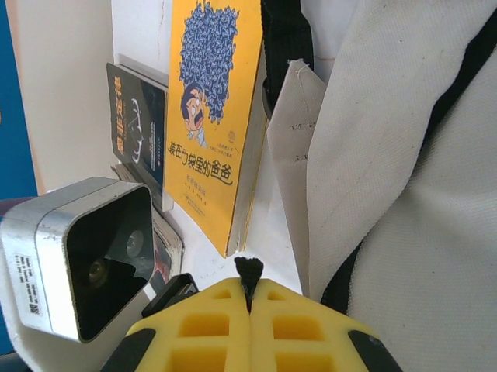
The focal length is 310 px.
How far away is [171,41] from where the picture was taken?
292 mm

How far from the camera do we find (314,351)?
0.192 feet

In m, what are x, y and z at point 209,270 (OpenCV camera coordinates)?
(-0.041, 0.092, 0.330)

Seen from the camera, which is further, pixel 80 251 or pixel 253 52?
pixel 253 52

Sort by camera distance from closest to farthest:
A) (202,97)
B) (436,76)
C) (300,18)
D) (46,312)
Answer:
(46,312)
(436,76)
(300,18)
(202,97)

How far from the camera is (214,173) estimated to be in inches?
10.20

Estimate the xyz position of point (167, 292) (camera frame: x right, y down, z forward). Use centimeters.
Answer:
(-4.0, 5.4, 15.3)

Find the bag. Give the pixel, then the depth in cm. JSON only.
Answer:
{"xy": [420, 195], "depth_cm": 13.2}

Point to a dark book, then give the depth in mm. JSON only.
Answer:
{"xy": [136, 128], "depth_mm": 406}

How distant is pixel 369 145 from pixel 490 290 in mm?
73

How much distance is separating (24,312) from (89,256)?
2.4 cm

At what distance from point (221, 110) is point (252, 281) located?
7.00 inches

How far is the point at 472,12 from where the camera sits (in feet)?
0.35

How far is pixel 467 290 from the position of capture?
0.406 ft

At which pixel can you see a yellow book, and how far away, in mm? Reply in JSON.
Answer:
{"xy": [213, 101], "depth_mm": 246}

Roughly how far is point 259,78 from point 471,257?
152 millimetres

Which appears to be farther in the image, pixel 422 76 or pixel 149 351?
pixel 422 76

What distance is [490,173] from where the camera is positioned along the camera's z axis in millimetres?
112

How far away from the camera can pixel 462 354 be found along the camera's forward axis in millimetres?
127

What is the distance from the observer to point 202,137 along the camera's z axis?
0.888ft
